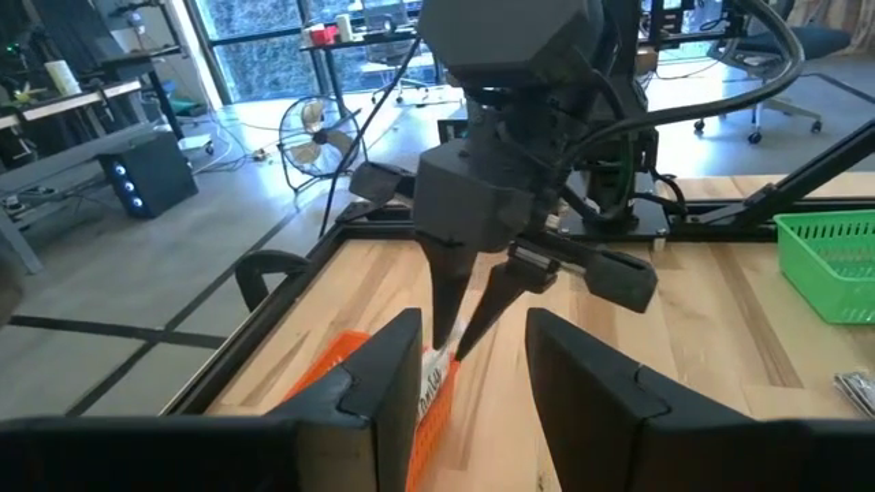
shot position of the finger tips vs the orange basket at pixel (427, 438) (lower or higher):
Higher
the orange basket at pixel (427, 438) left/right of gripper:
Left
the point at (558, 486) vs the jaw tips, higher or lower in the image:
Lower
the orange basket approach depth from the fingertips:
150 millimeters
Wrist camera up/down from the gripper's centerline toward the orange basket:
Down
